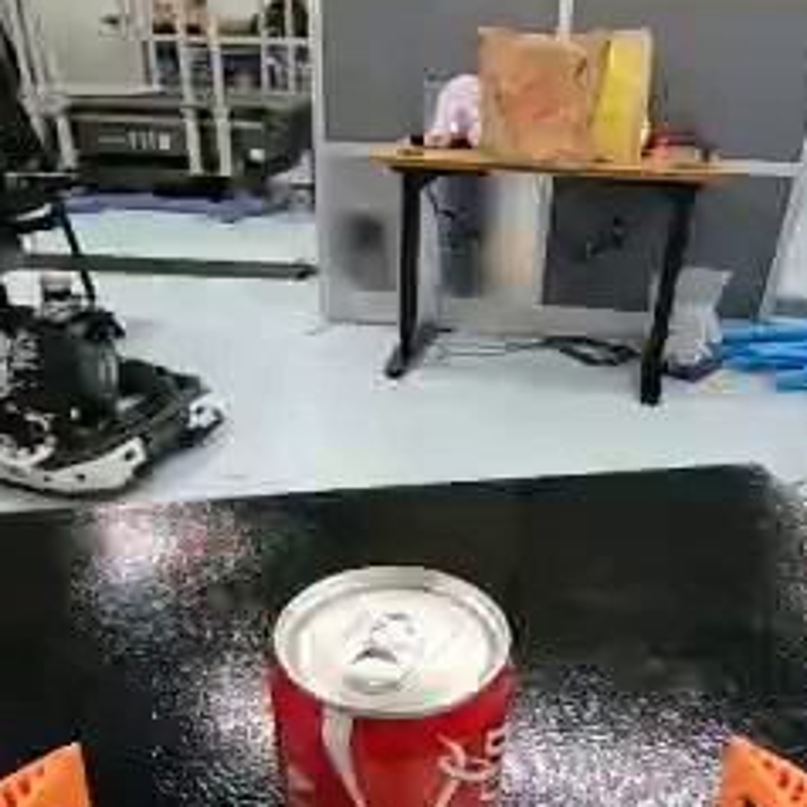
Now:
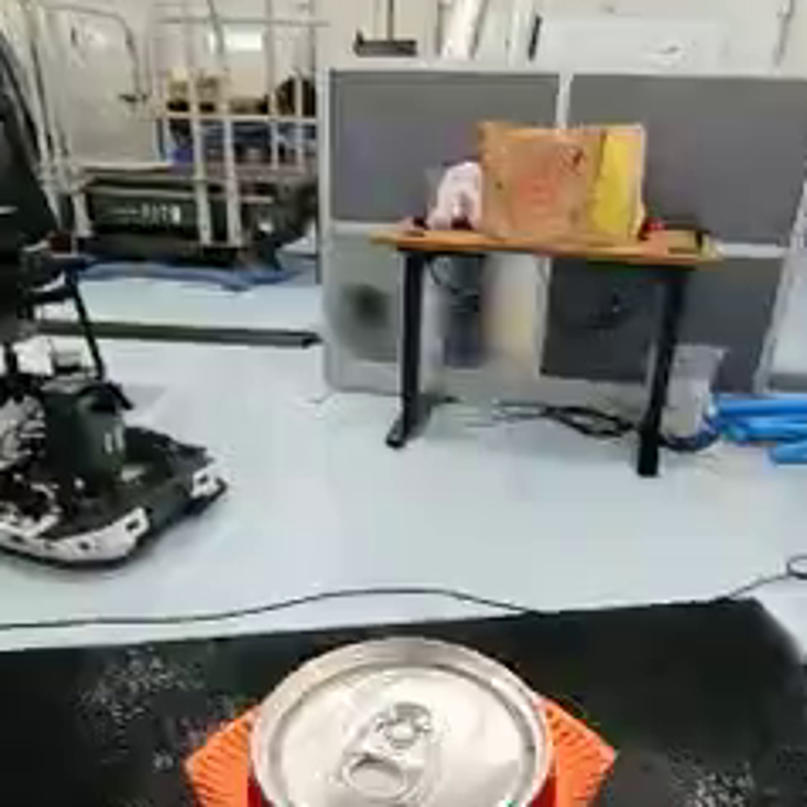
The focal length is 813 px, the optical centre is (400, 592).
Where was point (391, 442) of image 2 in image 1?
[389, 373]
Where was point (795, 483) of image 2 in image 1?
[799, 409]
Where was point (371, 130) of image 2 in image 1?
[366, 41]
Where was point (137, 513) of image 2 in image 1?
[133, 443]
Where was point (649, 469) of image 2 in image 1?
[651, 398]
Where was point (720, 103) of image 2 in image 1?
[729, 9]
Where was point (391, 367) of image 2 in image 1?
[388, 297]
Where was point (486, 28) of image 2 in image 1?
out of view
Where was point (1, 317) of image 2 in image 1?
out of view
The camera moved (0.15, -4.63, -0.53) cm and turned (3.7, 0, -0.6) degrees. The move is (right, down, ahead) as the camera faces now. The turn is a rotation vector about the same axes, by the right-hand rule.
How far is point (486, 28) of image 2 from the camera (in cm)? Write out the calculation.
In image 1: out of view, so can't triangulate
Depth ~ 303.2 cm
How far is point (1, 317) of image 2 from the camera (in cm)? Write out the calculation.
In image 1: out of view, so can't triangulate
Depth ~ 271.9 cm
